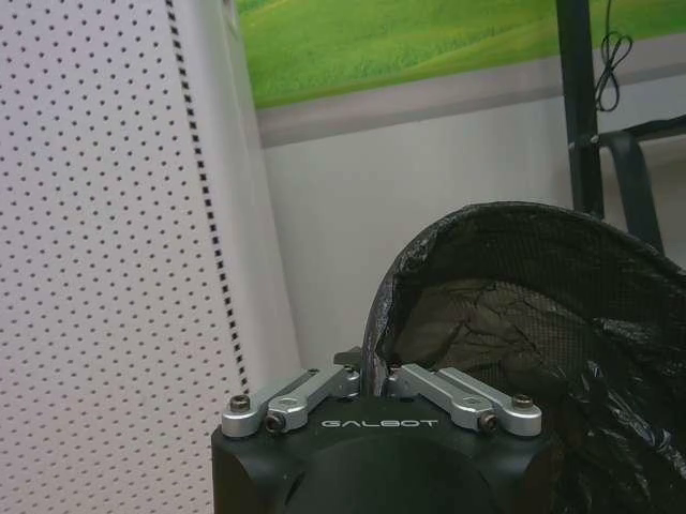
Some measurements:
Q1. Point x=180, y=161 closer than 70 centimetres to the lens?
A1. Yes.

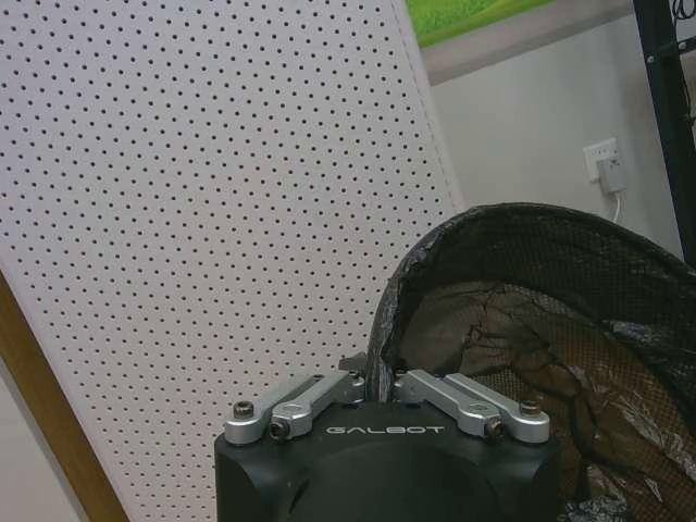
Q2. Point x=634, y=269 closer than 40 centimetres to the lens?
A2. Yes.

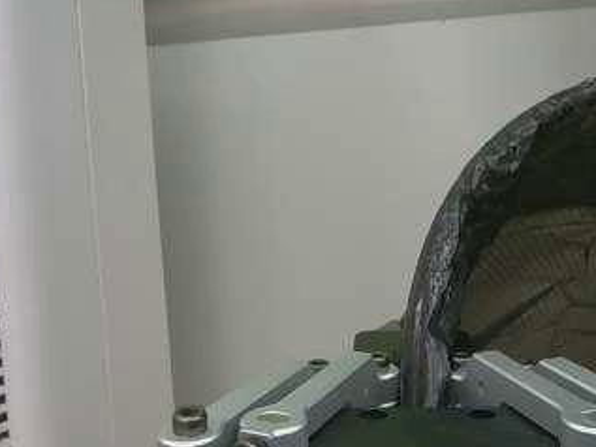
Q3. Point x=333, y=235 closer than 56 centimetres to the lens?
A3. No.

